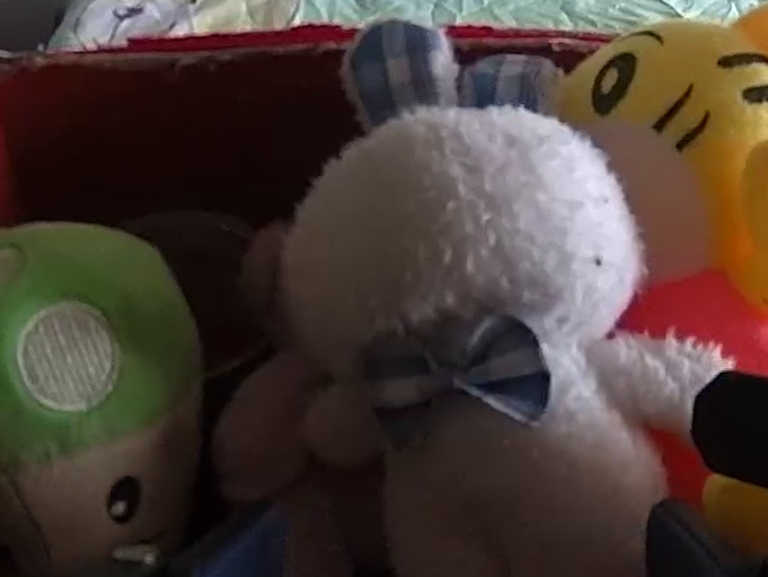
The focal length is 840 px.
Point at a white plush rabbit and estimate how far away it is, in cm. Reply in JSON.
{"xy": [464, 258], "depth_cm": 16.4}
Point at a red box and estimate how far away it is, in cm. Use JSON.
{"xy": [226, 124], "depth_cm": 26.2}
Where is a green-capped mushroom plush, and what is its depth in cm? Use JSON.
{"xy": [56, 359], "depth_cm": 16.5}
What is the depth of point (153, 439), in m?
0.182
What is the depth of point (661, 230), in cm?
20.8
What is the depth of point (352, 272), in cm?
16.9
